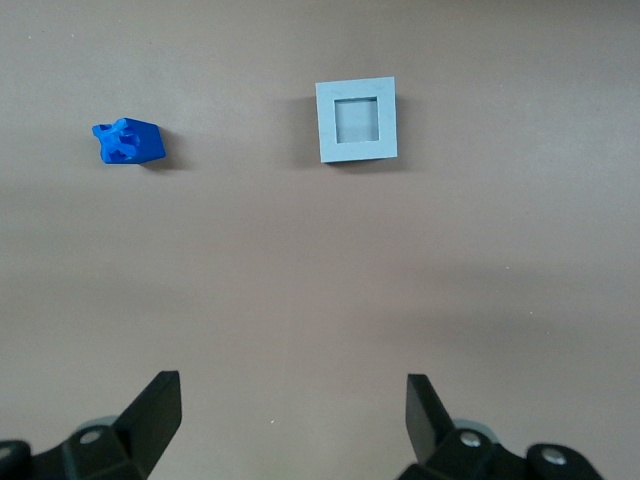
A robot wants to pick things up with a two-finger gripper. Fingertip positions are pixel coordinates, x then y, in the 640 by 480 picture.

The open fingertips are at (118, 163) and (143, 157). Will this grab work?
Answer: No

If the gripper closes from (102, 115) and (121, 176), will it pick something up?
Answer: Yes

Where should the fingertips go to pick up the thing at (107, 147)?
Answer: [[116, 169], [123, 113]]

